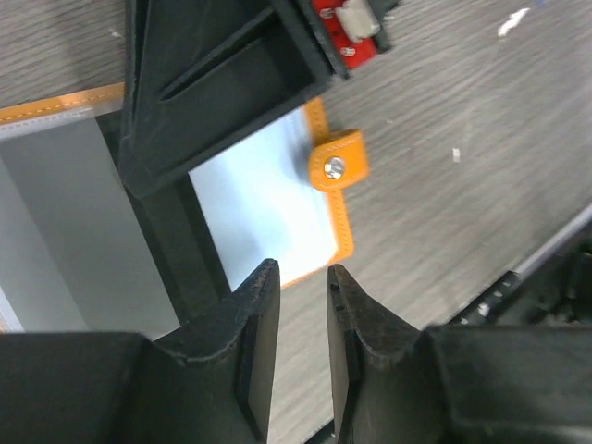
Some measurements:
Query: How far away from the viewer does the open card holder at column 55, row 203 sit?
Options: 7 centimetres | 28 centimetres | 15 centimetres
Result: 15 centimetres
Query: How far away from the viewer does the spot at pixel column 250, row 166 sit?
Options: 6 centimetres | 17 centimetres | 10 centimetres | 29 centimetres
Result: 17 centimetres
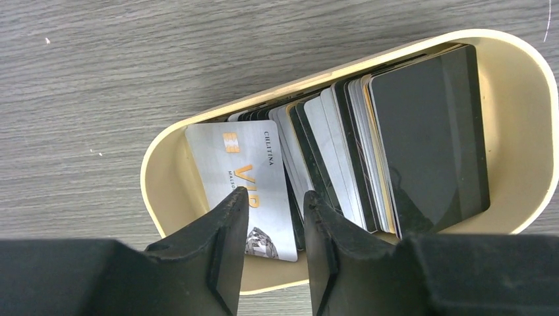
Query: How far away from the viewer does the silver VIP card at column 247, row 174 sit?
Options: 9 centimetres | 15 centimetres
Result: 15 centimetres
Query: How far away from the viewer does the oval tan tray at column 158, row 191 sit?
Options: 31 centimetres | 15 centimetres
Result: 15 centimetres
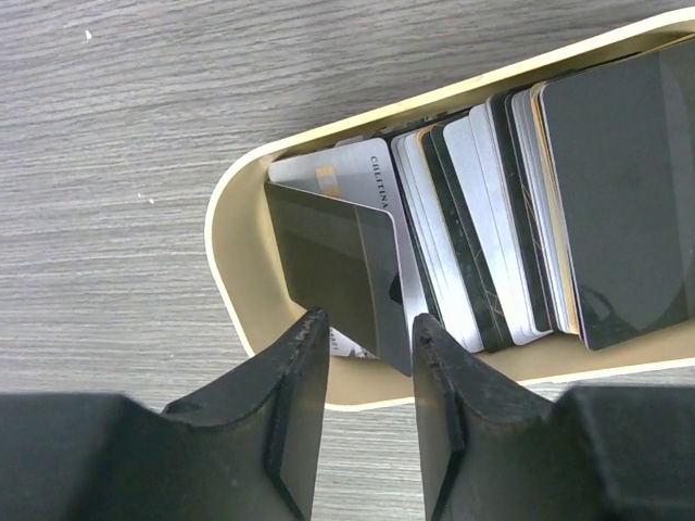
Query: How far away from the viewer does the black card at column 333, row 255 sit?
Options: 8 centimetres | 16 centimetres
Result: 16 centimetres
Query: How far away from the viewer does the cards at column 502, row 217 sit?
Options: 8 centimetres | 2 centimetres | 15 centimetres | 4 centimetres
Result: 15 centimetres
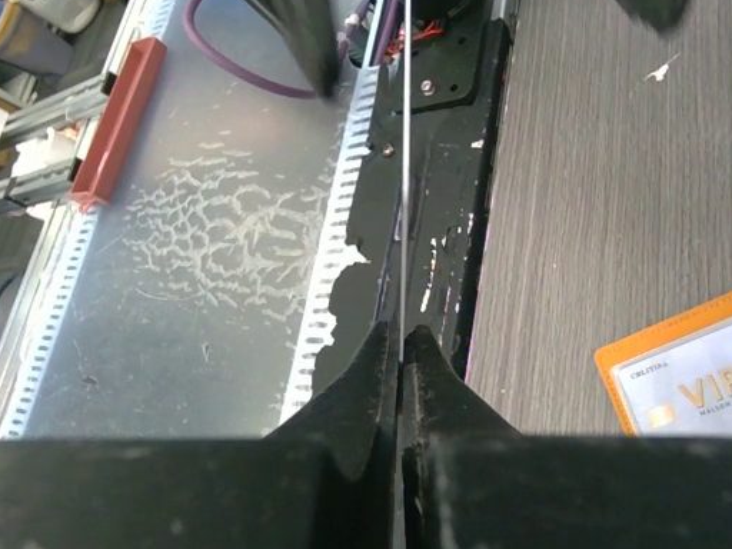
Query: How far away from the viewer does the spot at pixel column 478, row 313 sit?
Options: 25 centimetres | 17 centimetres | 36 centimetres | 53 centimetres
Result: 36 centimetres
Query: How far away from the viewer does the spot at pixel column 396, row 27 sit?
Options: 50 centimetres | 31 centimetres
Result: 50 centimetres
